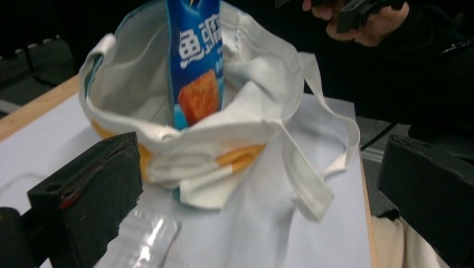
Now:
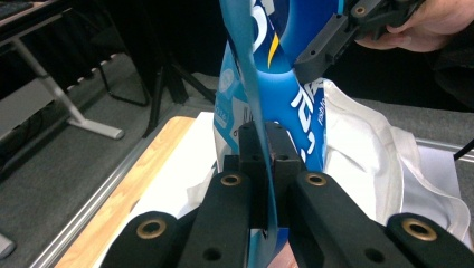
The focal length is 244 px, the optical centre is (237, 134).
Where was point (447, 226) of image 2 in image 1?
[343, 152]
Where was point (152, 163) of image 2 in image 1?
[58, 100]
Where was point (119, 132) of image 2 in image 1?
hidden
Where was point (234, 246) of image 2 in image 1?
on the gripper
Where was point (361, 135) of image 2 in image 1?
[275, 70]
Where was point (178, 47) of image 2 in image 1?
hidden
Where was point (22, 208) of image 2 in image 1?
out of view
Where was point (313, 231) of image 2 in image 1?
on the gripper
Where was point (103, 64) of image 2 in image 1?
[31, 47]
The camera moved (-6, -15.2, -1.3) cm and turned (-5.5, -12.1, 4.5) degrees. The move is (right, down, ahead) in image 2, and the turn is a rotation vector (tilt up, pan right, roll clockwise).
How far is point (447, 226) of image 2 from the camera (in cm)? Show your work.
In image 1: (343, 152)
Lens distortion: small
Corrected for the turn = (343, 152) rotated by (5.5, 12.1, -4.5) degrees = (412, 118)
Shift in y = 118 - 226 = -108 px
Pixels from centre = 118 - 134 = -16 px
Depth = (focal length * move down - pixels from centre * move ahead) / shift = (244 * (-15.2) - (-16) * (-1.3)) / (-108) = (-3708.8 - 20.8) / (-108) = -3729.6 / (-108) = 34.5 cm
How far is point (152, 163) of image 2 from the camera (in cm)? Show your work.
In image 1: (58, 100)
Lens distortion: small
Corrected for the turn = (58, 100) rotated by (5.5, 12.1, -4.5) degrees = (123, 92)
Shift in y = 92 - 163 = -71 px
Pixels from centre = 92 - 134 = -42 px
Depth = (focal length * move down - pixels from centre * move ahead) / shift = (244 * (-15.2) - (-42) * (-1.3)) / (-71) = (-3708.8 - 54.6) / (-71) = -3763.4 / (-71) = 53.0 cm
